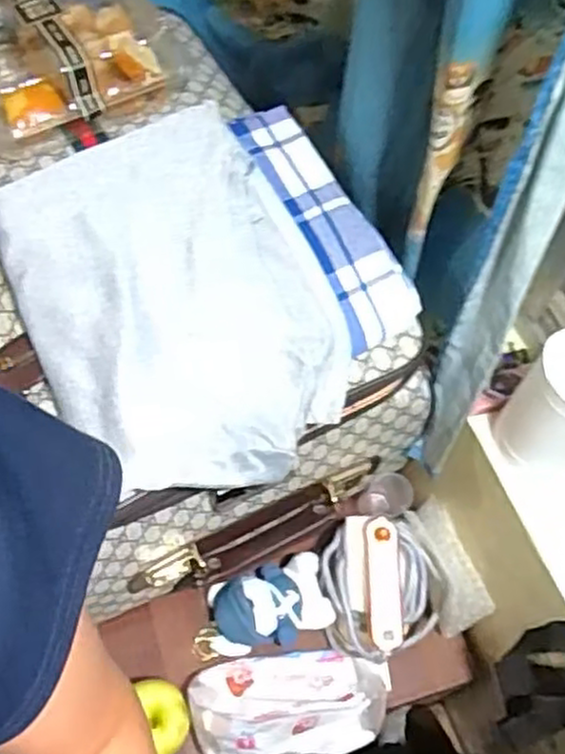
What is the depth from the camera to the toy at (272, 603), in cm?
75.8
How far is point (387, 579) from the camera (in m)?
0.706
